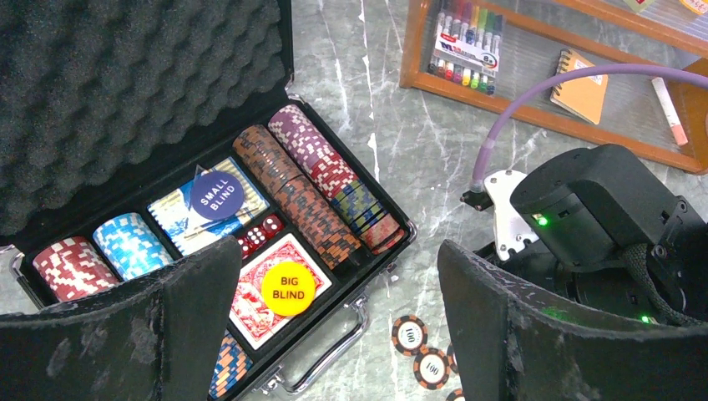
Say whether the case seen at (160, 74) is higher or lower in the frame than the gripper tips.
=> Higher.
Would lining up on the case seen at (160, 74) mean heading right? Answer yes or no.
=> No.
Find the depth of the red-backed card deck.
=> Approx. 12.6 inches.
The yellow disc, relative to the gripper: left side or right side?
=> Left.
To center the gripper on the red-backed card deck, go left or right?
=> Left.
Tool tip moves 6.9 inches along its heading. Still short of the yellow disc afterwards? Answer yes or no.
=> No.
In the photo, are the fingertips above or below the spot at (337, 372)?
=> Above.
